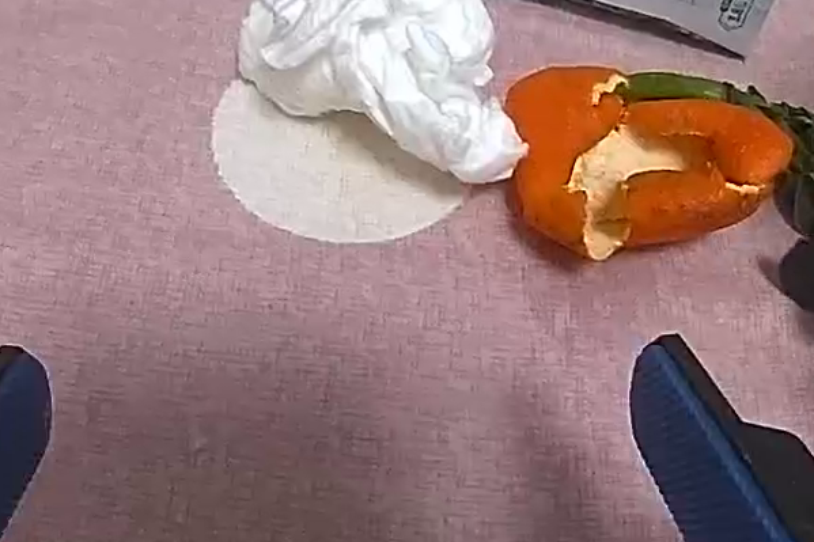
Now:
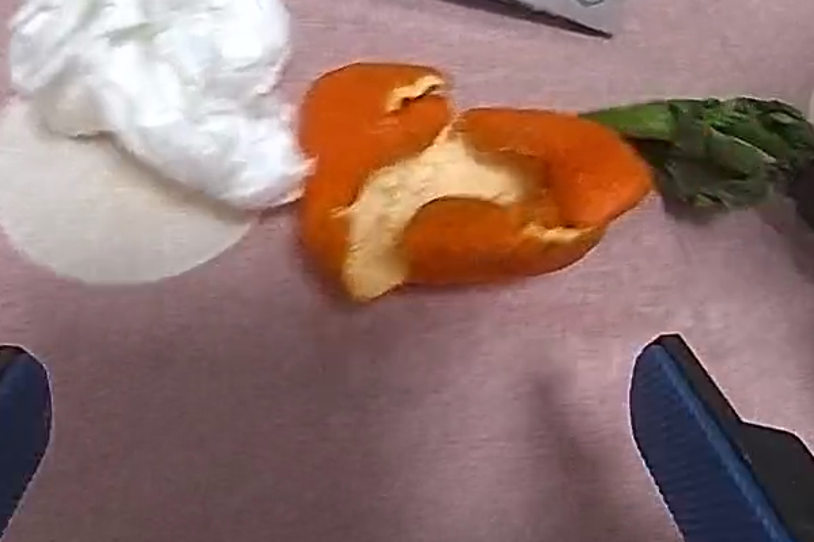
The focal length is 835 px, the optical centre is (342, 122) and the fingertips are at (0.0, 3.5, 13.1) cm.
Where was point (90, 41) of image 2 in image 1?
[346, 26]
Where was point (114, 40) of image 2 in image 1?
[364, 28]
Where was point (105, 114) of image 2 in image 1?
[355, 92]
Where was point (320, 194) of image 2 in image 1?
[534, 173]
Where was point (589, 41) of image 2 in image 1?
[726, 61]
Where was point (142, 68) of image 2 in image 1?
[385, 54]
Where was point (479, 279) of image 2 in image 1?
[681, 236]
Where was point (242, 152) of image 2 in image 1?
[473, 131]
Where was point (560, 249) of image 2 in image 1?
[747, 201]
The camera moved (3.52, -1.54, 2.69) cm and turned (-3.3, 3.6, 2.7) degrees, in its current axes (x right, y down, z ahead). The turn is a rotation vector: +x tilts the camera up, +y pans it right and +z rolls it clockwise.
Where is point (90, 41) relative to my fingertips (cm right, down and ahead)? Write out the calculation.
Same point in image 1: (346, 26)
Lens distortion: small
Without the rotation = (346, 26) rotated by (3.3, -3.6, -2.7) degrees = (288, -22)
Shift in x = 288 - 90 = 198 px
Pixels from centre = 288 - 342 = -54 px
Depth = (focal length * move right - pixels from centre * move ahead) / shift = (835 * 3.52 - (-54) * 2.69) / 198 = (2939.2 - (-145.26)) / 198 = 3084.46 / 198 = 15.6 cm
Right of the camera ~ -4.9 cm
Down from the camera ~ -1.6 cm
Offset = (right, down, depth) - fingertips = (-4.9, -1.6, 15.6) - (0.0, 3.5, 13.1) = (-4.9, -5.1, 2.5) cm
If I closed now, would that point be between the fingertips? no
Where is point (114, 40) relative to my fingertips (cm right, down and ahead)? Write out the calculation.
Same point in image 1: (364, 28)
Lens distortion: small
Without the rotation = (364, 28) rotated by (3.3, -3.6, -2.7) degrees = (306, -21)
Shift in x = 306 - 114 = 192 px
Pixels from centre = 306 - 342 = -36 px
Depth = (focal length * move right - pixels from centre * move ahead) / shift = (835 * 3.52 - (-36) * 2.69) / 192 = (2939.2 - (-96.84)) / 192 = 3036.04 / 192 = 15.8 cm
Right of the camera = (x - centre x) * depth / focal length = (114 - 342) * 15.8 / 835 = -4.3 cm
Down from the camera = (y - centre y) * depth / focal length = (40 - 122) * 15.8 / 835 = -1.6 cm
Offset = (right, down, depth) - fingertips = (-4.3, -1.6, 15.8) - (0.0, 3.5, 13.1) = (-4.3, -5.1, 2.7) cm
If I closed now, would that point be between the fingertips? no
